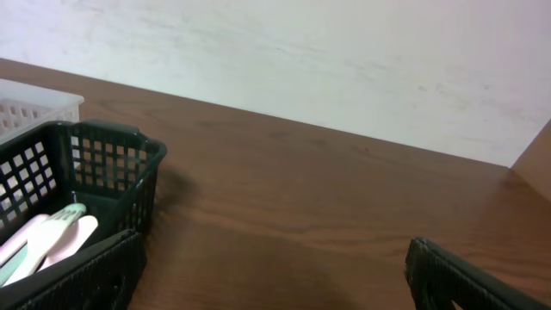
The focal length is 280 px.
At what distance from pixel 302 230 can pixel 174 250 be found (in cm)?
15.0

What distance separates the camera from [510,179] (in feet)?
1.904

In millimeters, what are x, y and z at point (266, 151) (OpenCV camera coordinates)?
(-11, -3, 484)

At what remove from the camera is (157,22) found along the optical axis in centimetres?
51.5

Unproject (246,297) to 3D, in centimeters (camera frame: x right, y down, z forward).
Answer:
(-2.4, 13.3, 25.7)

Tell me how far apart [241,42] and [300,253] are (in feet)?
1.279

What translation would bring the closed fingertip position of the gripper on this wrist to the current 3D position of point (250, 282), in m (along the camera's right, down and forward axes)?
(-0.022, 0.091, 0.176)

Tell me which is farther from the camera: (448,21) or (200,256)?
(448,21)

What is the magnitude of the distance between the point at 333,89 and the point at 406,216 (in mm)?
279

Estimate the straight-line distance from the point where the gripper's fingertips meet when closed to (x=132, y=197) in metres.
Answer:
0.166

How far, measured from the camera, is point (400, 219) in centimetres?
40.0

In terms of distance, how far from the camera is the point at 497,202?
1.611ft

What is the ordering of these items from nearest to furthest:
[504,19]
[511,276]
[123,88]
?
1. [511,276]
2. [504,19]
3. [123,88]

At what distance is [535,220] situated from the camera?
1.528 ft

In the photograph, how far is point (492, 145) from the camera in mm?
604

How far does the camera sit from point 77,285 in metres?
0.065

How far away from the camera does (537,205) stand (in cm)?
51.0

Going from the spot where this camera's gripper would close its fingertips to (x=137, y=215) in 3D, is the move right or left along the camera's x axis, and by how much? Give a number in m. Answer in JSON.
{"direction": "left", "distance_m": 0.127}

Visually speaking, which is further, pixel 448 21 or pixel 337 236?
pixel 448 21

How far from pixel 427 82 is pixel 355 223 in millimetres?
344

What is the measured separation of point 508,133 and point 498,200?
0.179m

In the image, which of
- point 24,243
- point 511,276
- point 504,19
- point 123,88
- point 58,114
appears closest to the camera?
point 24,243

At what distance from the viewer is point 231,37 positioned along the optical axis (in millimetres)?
516

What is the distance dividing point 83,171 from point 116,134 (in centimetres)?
6.7

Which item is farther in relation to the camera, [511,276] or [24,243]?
[511,276]

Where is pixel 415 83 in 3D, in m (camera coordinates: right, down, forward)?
(0.279, -0.138, 0.543)

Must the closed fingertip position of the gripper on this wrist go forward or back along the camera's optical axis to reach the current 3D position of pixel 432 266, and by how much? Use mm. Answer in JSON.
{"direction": "back", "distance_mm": 17}
